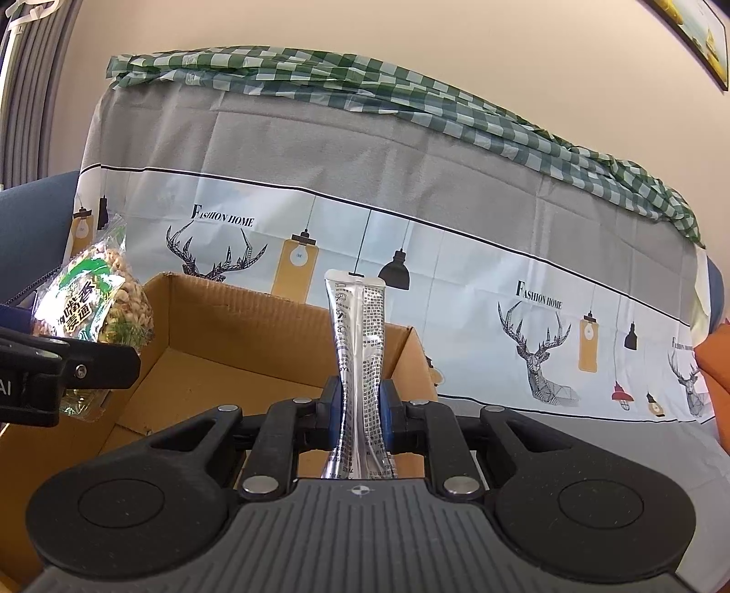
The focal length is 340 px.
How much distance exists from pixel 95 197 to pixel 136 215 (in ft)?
0.308

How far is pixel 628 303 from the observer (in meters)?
0.637

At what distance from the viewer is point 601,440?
0.438 m

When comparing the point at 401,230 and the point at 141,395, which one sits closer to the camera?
the point at 141,395

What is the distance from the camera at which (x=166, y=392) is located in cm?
30.7

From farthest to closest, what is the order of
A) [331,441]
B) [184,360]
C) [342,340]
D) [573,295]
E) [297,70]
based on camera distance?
[573,295] → [297,70] → [184,360] → [342,340] → [331,441]

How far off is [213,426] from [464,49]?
0.868 meters

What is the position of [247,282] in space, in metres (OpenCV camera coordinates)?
(-0.192, -0.040, 0.552)

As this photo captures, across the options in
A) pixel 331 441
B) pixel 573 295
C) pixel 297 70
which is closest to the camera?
pixel 331 441

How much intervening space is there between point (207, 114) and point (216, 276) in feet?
0.990

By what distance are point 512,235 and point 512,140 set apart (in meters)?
0.189

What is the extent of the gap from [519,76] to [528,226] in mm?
407

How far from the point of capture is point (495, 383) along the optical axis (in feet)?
1.767

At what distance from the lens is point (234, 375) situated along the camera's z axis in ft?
1.192

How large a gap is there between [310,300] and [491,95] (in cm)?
62.8

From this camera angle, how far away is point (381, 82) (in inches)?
19.96

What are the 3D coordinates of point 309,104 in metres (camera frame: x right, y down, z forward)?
(-0.091, -0.352, 0.516)

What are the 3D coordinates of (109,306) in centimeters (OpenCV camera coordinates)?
(-11.1, 0.0, 12.0)

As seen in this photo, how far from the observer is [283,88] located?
49.7 cm

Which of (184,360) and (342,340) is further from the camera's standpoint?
(184,360)

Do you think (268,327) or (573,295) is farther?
(573,295)

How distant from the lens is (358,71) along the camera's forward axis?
20.27 inches

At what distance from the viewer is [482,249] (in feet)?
1.937
